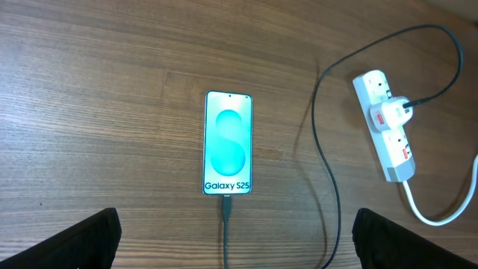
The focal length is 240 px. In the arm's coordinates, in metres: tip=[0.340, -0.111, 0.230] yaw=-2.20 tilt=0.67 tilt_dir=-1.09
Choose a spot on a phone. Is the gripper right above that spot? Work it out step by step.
Phone: at (228, 110)
Where the gripper would land: (177, 183)
Gap right in the image ≈ 0.066 m
Gap up in the image ≈ 0.103 m
Image right, in the arm's axes = (cos(yaw), sin(yaw)) = (cos(-2.20), sin(-2.20)) = (-0.589, -0.808)
Image up, in the arm's axes = (-sin(yaw), cos(yaw)) = (0.808, -0.589)
Move = gap right × image right + gap up × image up = 0.066 × (-0.589, -0.808) + 0.103 × (0.808, -0.589) = (0.044, -0.114) m
Goal = tip + move = (0.340, -0.111) + (0.044, -0.114) = (0.384, -0.225) m
Distance to move = √(0.044² + (-0.114)²) = 0.122 m
Lined up (within 0.02 m)? 0.122 ≥ 0.02, so no
